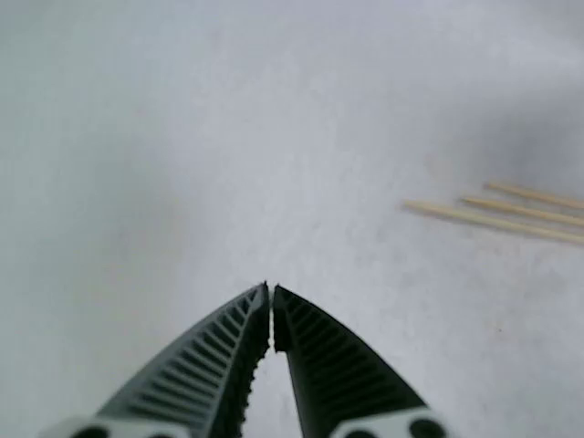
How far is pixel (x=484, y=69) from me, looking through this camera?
0.265m.
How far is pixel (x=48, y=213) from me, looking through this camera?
0.310m.
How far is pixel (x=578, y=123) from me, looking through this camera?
0.252m.
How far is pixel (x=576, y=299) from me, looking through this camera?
0.243m.
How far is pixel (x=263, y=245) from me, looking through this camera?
0.277m.
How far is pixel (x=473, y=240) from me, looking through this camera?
0.256m.
